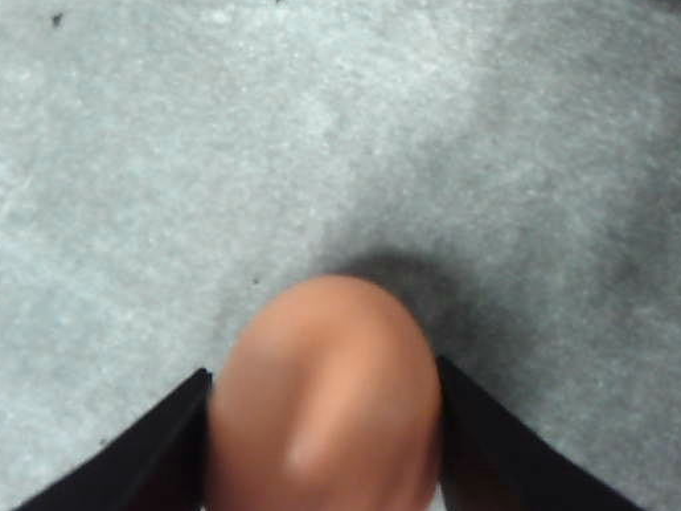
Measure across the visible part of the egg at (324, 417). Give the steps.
Physical size ≈ 3.7 cm
Edges: (208, 417), (439, 417)
Apparent size = 439 − 208 = 231 px
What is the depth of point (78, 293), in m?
0.142
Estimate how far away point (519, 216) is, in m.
0.127
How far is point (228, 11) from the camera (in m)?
0.141
